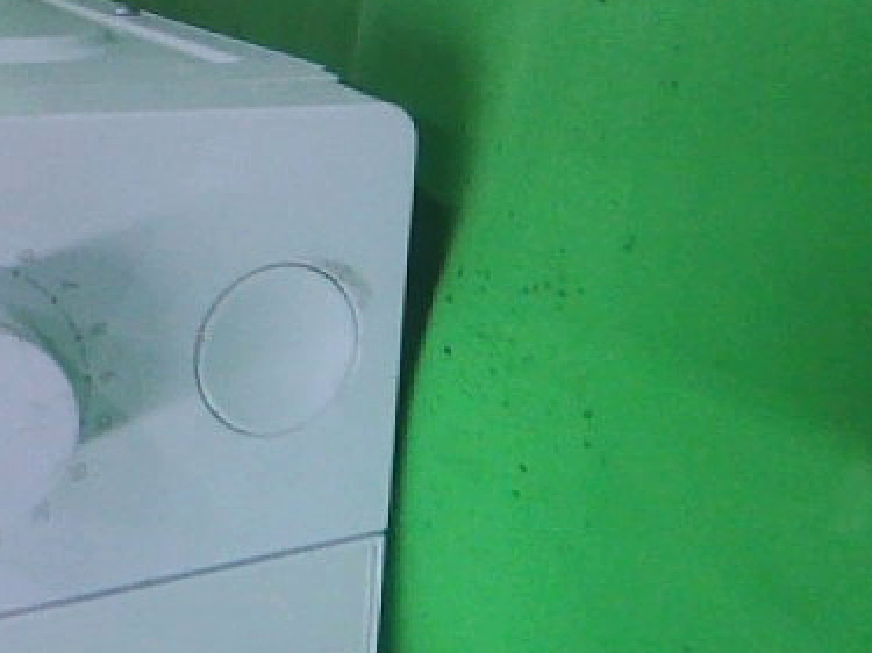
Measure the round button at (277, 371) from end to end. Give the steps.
True span ~ 3.4 cm
Edge pixels: (277, 266), (277, 433)
Span in the image = 433 - 266 = 167 px
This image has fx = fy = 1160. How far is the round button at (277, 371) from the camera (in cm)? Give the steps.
Distance = focal length * true span / span in the image = 1160 * 3.4 / 167 = 23.6 cm
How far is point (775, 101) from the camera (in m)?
0.163
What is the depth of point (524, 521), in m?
0.223
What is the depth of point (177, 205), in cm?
20.3
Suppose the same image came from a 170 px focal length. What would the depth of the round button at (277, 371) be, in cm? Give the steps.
Distance = focal length * true span / span in the image = 170 * 3.4 / 167 = 3.5 cm
